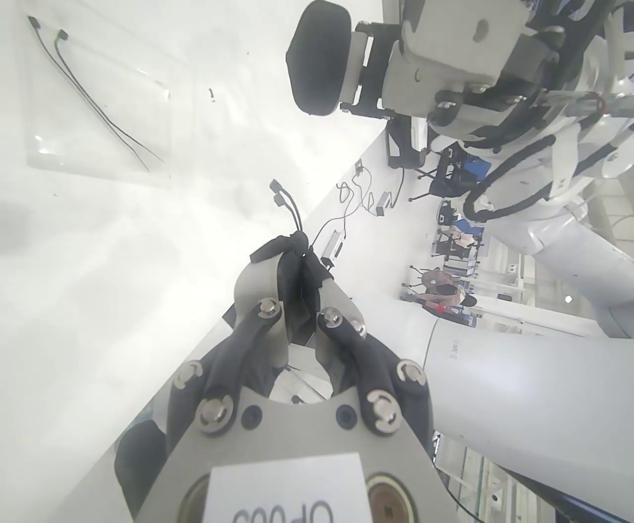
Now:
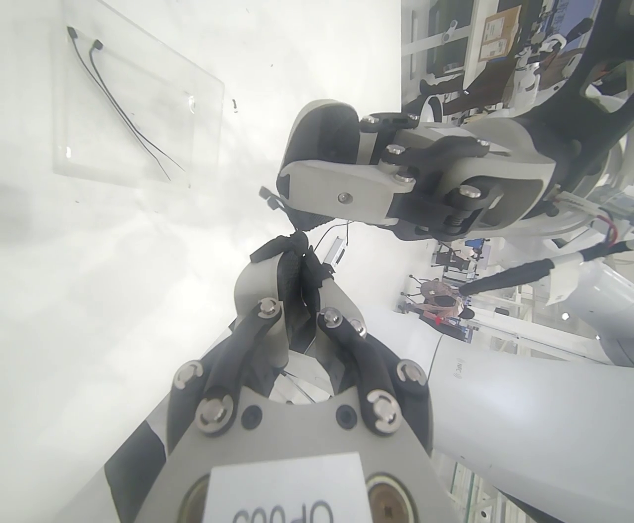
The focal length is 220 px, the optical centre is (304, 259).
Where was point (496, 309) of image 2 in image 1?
[499, 295]
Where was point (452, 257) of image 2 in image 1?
[452, 245]
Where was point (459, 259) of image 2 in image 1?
[459, 248]
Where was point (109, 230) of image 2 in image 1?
[90, 223]
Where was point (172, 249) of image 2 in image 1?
[157, 242]
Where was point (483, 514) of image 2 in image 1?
[494, 498]
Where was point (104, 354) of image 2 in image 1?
[95, 348]
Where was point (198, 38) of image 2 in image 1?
[168, 26]
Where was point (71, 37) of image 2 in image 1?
[33, 27]
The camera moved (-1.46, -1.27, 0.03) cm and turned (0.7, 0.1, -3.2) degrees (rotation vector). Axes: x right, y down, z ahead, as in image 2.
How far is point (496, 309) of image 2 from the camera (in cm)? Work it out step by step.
Same point in image 1: (499, 295)
Lens distortion: small
With the camera's turn undone = (499, 295) rotated by (-0.7, -0.1, 3.2) degrees = (496, 309)
Shift in x = 496 - 496 = 0 px, too small to triangulate
Depth ≈ 499.6 cm
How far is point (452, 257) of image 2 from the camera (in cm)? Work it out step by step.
Same point in image 1: (452, 245)
Lens distortion: small
With the camera's turn undone = (452, 245) rotated by (-0.7, -0.1, 3.2) degrees = (452, 256)
Shift in y = 256 - 257 = -1 px, too small to triangulate
Depth ≈ 536.7 cm
